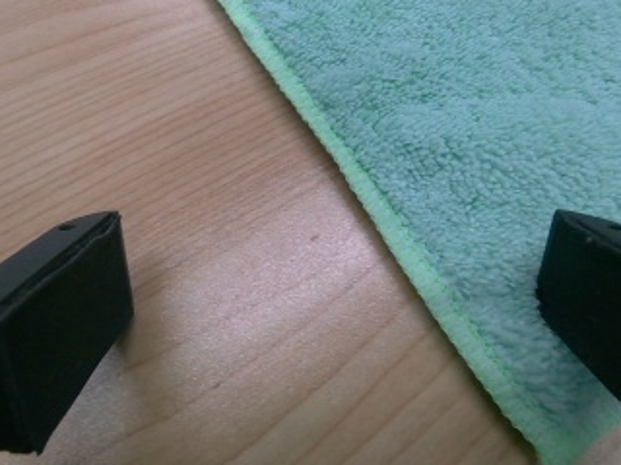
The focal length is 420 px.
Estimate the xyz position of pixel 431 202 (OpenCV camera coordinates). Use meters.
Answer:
(0.027, -0.007, 0.095)

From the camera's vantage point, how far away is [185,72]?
0.12 m

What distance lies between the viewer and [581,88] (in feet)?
0.35

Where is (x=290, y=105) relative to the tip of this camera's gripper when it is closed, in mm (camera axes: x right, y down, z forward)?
(-15, -42, 5)

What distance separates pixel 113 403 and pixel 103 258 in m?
0.04

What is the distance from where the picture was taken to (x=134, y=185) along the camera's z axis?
0.11 metres

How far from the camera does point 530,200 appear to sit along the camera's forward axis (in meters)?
0.10

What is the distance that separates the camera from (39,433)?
0.06 metres

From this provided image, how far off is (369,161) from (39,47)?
4.15 inches

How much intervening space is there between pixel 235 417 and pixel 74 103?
0.10m

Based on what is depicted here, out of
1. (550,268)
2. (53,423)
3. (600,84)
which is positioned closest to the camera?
(53,423)

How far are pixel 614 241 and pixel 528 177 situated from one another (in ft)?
0.10

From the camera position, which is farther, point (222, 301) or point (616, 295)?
point (222, 301)

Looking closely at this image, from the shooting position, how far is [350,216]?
0.10 metres

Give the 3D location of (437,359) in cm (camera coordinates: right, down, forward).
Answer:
(2.8, 2.8, 9.3)

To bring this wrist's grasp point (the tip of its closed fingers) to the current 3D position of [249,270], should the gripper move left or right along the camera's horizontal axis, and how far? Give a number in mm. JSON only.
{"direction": "left", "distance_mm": 24}

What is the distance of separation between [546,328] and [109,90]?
0.12m

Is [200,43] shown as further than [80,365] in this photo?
Yes

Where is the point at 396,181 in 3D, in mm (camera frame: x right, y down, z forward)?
(20, -12, 97)

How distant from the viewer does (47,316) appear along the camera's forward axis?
6.1cm

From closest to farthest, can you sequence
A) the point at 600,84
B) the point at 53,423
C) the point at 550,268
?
the point at 53,423, the point at 550,268, the point at 600,84

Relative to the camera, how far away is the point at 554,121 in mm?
104

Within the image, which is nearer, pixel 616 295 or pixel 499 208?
pixel 616 295

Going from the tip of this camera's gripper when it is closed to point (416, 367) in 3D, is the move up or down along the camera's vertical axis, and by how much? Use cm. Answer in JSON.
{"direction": "down", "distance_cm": 2.3}

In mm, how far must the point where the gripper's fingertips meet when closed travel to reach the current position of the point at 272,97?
49

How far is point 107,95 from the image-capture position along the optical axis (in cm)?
11.8

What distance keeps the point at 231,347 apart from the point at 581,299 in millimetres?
70
